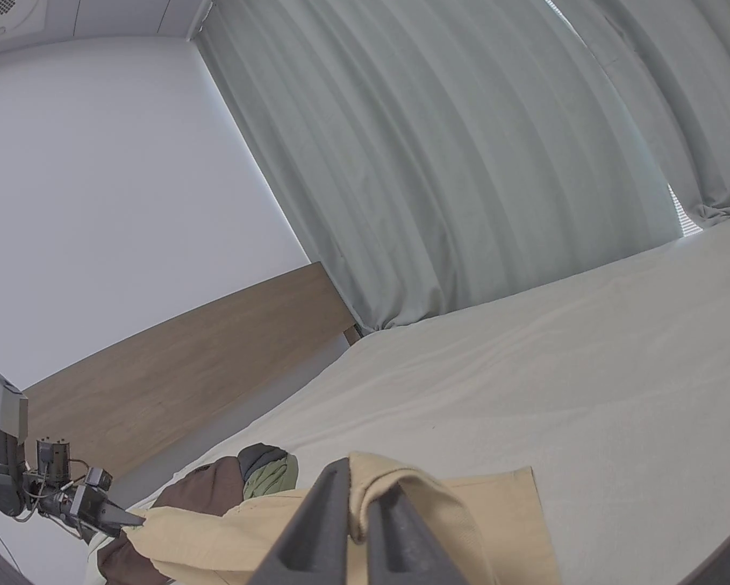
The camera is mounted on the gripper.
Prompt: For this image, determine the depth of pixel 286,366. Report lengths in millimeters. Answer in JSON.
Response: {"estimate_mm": 1141}

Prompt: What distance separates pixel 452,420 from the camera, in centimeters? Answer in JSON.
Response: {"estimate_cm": 43.8}

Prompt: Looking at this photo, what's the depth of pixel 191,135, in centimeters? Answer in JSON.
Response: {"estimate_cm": 125.7}

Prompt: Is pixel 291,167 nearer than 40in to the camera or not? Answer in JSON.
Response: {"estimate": false}

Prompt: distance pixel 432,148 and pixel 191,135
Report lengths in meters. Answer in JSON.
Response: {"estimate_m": 1.260}

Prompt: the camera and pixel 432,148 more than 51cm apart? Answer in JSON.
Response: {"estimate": true}

